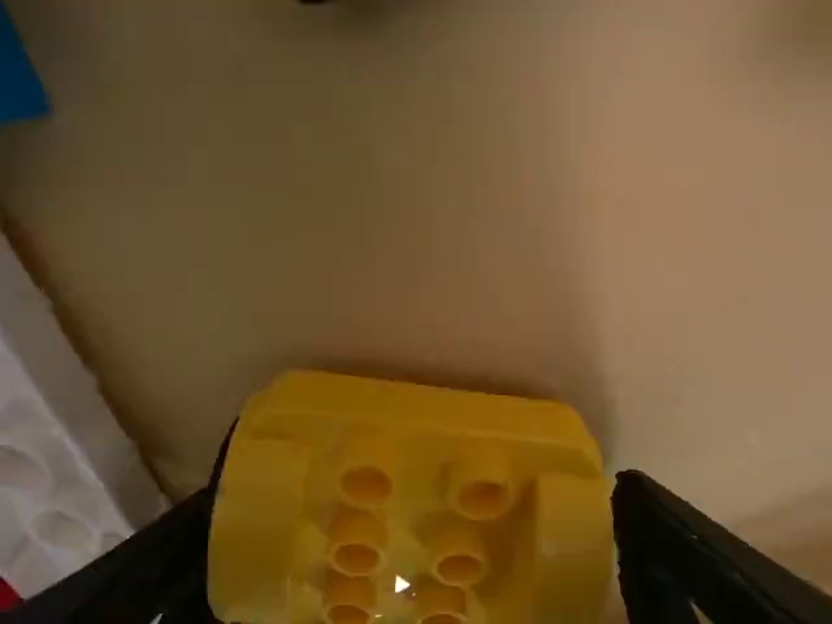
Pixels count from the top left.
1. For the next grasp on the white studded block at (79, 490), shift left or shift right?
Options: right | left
left
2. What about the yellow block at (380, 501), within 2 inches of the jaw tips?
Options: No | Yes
Yes
